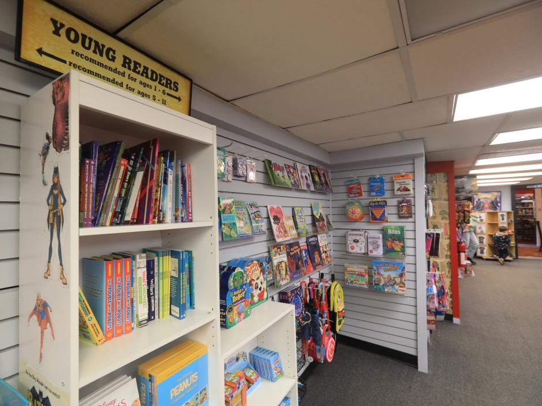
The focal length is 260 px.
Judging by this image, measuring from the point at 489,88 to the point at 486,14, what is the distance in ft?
2.91

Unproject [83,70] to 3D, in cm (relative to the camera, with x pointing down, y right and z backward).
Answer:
(-52, -74, -105)

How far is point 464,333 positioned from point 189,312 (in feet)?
14.6

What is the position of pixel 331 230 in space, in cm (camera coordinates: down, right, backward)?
(35, 77, -337)

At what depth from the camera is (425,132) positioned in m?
2.68

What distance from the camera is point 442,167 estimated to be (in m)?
4.40

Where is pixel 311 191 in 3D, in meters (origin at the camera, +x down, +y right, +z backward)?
(-0.14, 0.49, -3.23)

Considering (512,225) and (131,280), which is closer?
(131,280)

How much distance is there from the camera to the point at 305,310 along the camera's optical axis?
267 centimetres

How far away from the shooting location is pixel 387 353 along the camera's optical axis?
3.37 m

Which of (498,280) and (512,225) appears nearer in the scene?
(498,280)

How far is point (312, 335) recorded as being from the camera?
2570 millimetres

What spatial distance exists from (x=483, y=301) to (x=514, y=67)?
5.51 m

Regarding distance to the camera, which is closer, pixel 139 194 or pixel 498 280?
pixel 139 194

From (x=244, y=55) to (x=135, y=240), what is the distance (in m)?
1.09

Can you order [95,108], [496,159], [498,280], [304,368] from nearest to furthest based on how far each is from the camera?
[95,108] < [304,368] < [496,159] < [498,280]

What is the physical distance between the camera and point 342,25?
3.64 ft

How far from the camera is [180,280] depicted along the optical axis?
128 cm

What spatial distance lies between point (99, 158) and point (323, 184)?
271 cm

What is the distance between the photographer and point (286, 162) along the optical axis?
279cm

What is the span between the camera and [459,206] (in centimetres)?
573

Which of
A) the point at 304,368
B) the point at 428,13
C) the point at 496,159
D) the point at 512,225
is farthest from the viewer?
the point at 512,225

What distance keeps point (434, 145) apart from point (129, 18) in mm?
3357
